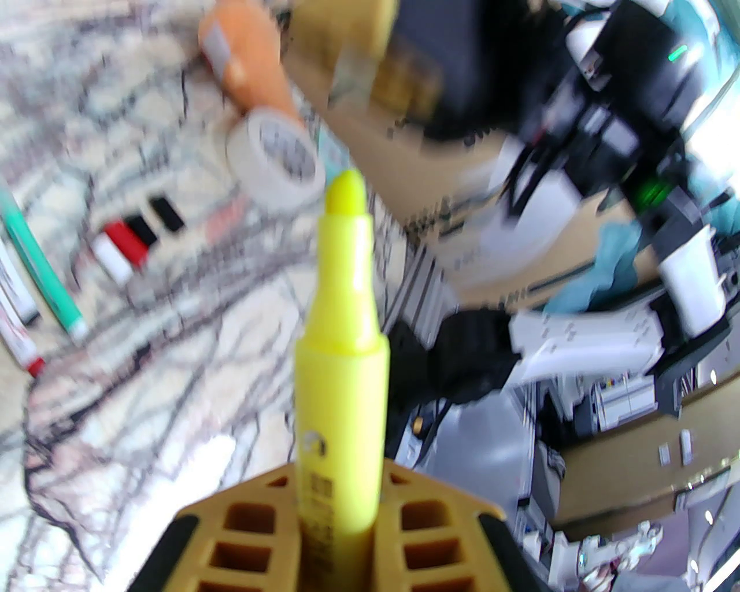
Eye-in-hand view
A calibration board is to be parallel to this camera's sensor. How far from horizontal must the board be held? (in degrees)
Roughly 58 deg.
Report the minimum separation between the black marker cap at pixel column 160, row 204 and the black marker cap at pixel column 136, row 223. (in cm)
Roughly 2 cm.
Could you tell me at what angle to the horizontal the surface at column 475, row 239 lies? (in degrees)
Roughly 87 deg.
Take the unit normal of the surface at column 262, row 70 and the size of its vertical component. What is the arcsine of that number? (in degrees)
Roughly 58 deg.
